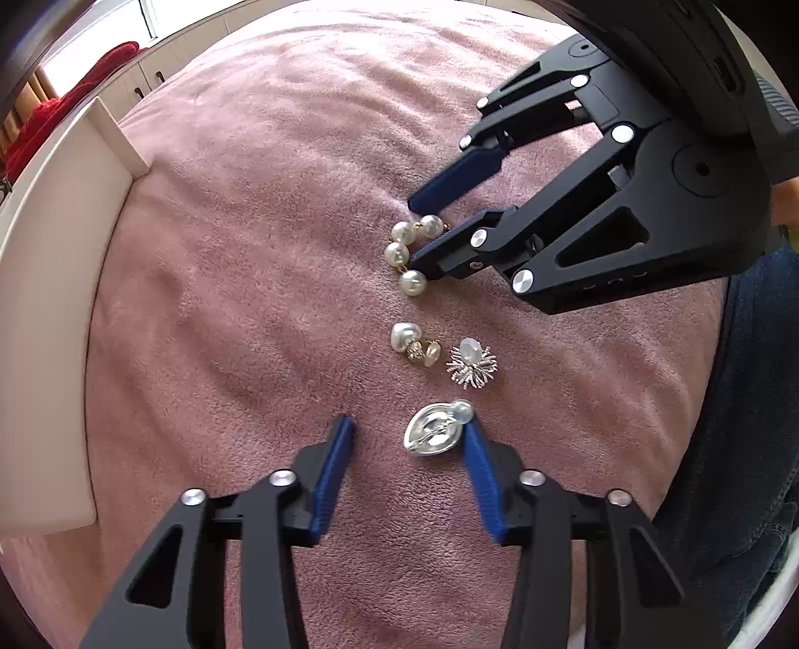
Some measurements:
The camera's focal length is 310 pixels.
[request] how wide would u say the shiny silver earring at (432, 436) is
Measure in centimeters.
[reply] 1.9 centimeters
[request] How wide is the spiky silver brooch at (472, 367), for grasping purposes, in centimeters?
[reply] 2.1 centimeters
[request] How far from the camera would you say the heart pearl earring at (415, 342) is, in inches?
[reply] 4.9 inches
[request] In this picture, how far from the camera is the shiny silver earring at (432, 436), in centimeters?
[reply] 11.2 centimeters
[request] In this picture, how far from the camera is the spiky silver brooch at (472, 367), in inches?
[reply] 4.8 inches
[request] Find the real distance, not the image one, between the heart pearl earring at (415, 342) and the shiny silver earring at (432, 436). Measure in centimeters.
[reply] 3.8 centimeters
